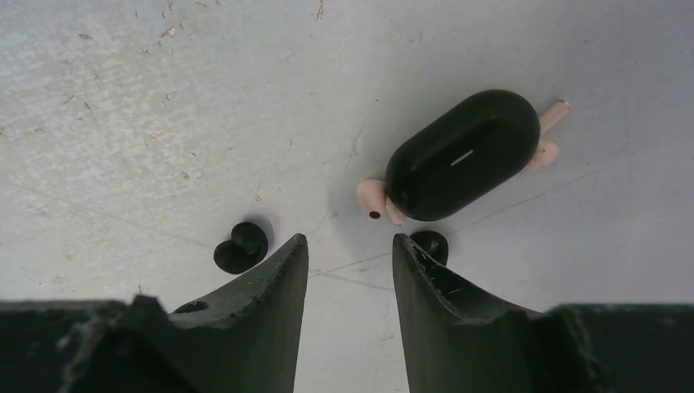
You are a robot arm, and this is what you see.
Query: After mirroring the image horizontally, which of the two has the larger x coordinate, the black earbud at pixel (240,247) or the pale pink earbud at pixel (372,199)?
Result: the black earbud
Query: If this photo were rotated 90 degrees clockwise, would the pale pink earbud at pixel (372,199) be below or above the black earbud at pixel (240,247)?
Result: below
Query: If you stood beside the camera facing the same way as the lens, which side is the shut black case at pixel (462,155) on, right or left?
Result: right
